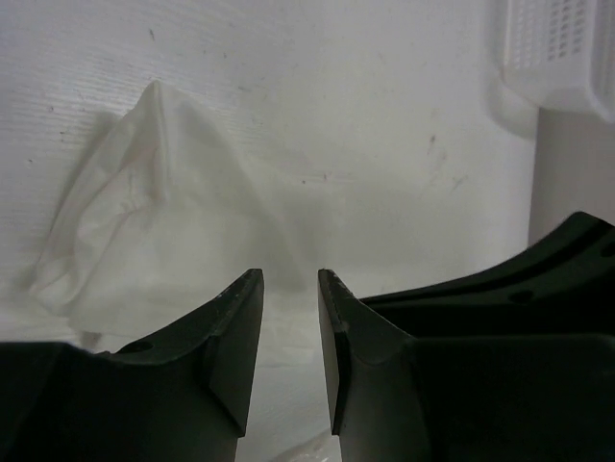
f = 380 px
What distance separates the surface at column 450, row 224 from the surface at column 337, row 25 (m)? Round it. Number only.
0.27

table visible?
Yes.

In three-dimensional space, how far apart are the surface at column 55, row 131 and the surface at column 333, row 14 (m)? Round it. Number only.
0.21

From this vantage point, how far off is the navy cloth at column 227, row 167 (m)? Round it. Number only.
No navy cloth in view.

